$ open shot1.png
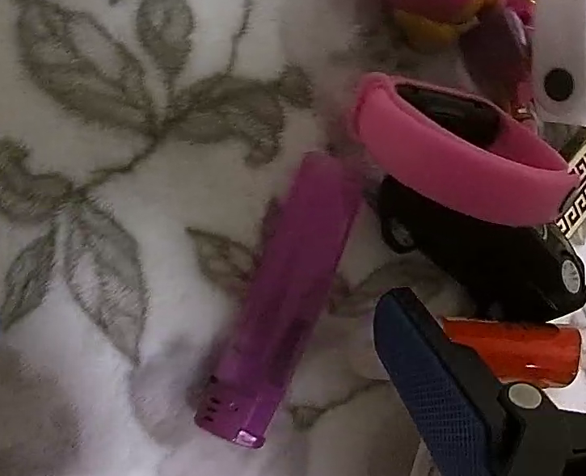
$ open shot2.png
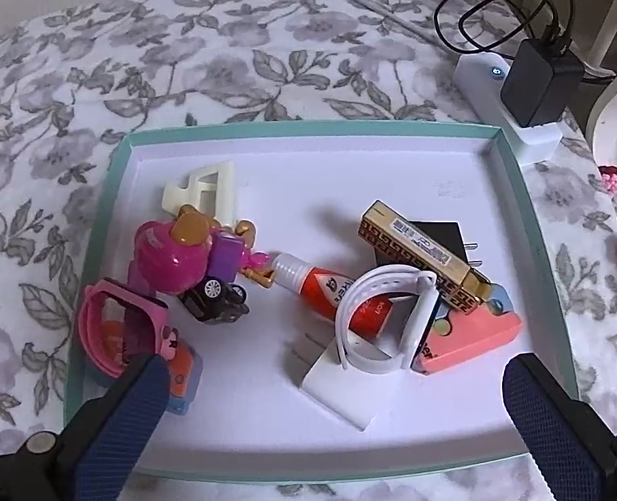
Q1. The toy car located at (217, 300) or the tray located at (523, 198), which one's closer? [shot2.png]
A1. The toy car

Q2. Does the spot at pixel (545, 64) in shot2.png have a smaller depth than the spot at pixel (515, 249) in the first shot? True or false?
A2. False

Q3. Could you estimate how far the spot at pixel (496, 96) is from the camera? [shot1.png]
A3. 15.4 cm

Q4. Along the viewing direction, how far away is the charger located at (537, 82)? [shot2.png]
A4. 25.5 cm

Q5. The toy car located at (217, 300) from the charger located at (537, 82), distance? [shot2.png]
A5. 26.5 cm

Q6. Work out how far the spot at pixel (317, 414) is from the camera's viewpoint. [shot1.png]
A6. 13.8 cm

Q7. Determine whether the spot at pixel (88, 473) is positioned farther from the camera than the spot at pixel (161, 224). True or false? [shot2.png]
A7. False

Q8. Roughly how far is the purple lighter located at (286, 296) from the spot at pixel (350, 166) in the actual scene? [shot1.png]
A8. 4.2 cm

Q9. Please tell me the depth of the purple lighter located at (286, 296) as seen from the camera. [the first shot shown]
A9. 12.9 cm

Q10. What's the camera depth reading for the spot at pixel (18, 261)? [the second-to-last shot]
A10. 11.7 cm

